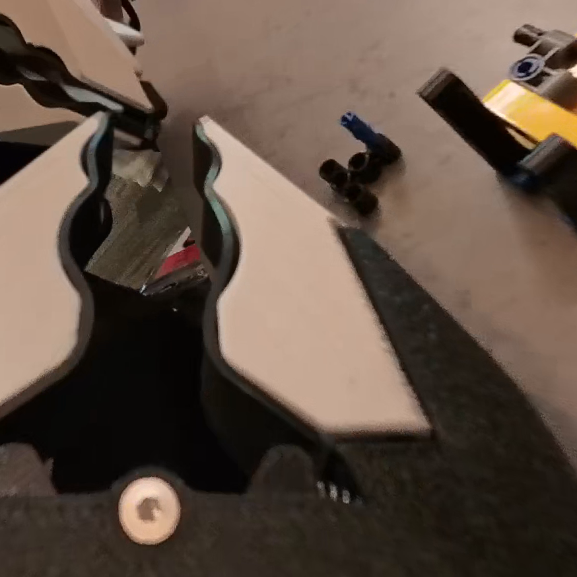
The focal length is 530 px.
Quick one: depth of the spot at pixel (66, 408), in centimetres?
7.0 centimetres
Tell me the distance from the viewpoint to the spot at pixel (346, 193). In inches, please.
6.9 inches
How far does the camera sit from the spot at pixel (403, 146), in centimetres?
17.7 centimetres
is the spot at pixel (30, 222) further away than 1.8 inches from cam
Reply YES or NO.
YES
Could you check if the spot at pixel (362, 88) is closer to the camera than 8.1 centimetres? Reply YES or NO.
NO
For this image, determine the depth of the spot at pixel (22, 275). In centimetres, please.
7.8 centimetres
